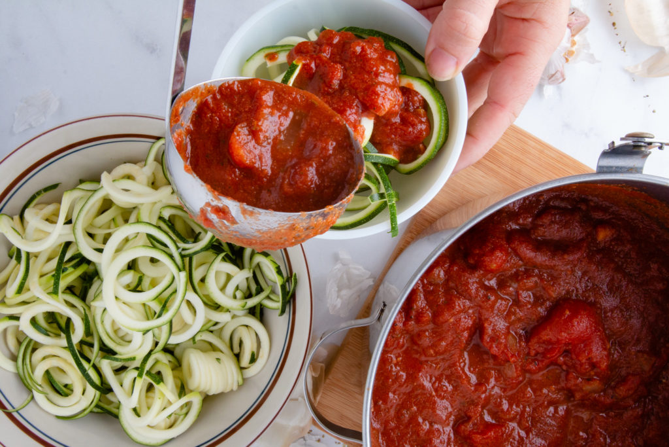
Does the tomato sauce in ladle @ 261,161 surpass 10 cm in width?
No.
Depth to the ladle bowl @ 230,208, please.
28.6 cm.
Before I do anything, I need to know how wide the ladle bowl @ 230,208 is.
7.4 cm.
